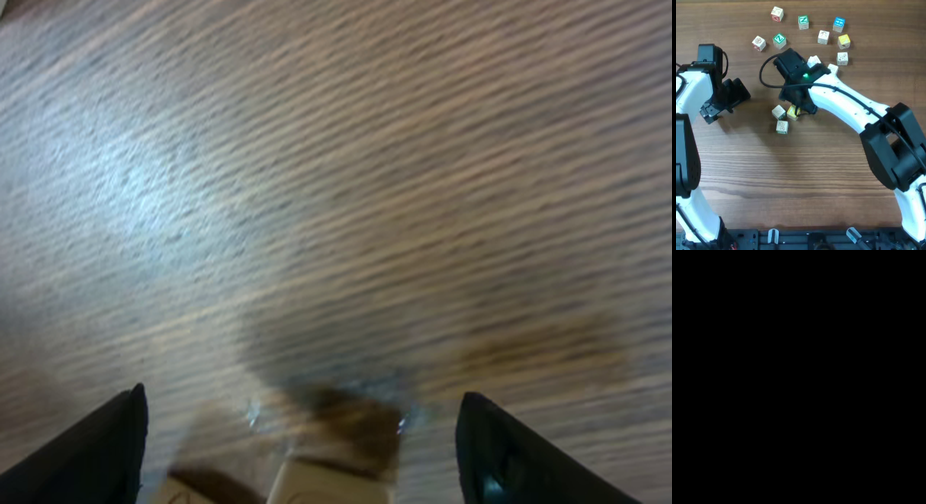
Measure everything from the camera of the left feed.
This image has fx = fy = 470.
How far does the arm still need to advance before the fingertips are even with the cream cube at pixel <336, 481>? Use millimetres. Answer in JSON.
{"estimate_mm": 11}
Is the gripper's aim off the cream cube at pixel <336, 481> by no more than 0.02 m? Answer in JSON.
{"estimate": false}
